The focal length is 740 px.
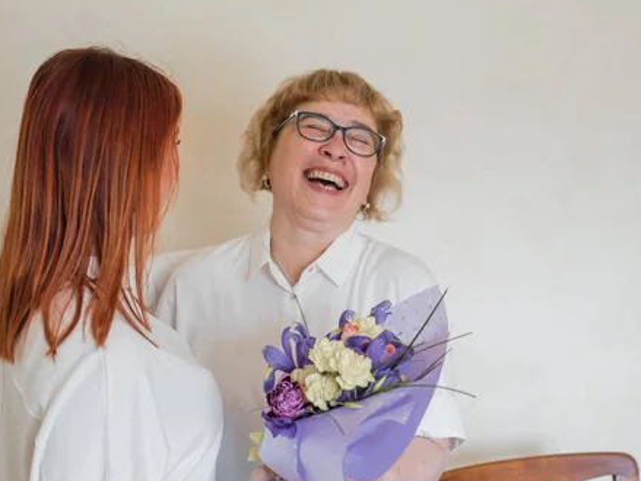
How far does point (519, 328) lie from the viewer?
2.12 m

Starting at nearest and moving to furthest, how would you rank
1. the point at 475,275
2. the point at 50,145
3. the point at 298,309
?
the point at 50,145 < the point at 298,309 < the point at 475,275

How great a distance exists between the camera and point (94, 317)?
107 cm

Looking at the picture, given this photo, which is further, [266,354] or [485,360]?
[485,360]

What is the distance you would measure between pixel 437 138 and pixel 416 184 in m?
0.15

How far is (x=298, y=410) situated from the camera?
3.61 ft

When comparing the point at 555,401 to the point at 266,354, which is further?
the point at 555,401

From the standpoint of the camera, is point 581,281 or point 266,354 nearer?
point 266,354

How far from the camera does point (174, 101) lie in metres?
1.19

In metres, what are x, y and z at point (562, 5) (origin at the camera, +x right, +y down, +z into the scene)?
(0.69, -0.67, 2.14)

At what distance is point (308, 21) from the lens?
2102mm

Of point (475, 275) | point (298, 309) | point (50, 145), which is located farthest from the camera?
point (475, 275)

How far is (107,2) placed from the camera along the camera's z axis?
6.71 ft

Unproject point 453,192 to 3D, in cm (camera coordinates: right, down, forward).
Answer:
(38, -14, 212)

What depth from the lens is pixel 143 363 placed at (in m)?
1.11

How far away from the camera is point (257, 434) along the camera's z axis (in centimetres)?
120

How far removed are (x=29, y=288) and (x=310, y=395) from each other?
447 mm

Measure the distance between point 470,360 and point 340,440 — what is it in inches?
44.3

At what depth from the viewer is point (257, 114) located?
1749 mm

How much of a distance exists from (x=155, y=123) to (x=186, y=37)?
1.02 meters

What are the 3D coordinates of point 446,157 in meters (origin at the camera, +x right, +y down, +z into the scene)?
(0.36, -0.24, 2.13)

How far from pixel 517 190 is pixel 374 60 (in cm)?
55

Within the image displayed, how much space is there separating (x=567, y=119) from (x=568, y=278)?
456 millimetres
